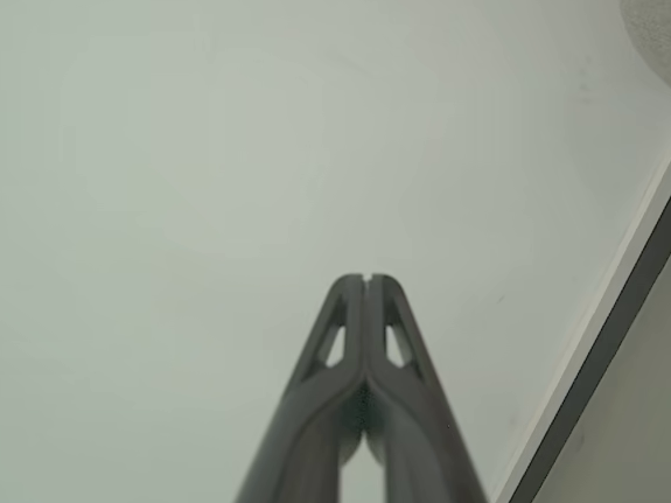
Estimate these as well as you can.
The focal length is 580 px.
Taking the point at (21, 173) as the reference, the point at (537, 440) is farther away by 7.4 inches.
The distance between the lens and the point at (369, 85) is 24.2 inches.
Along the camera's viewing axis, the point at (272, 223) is 27.1 inches out.
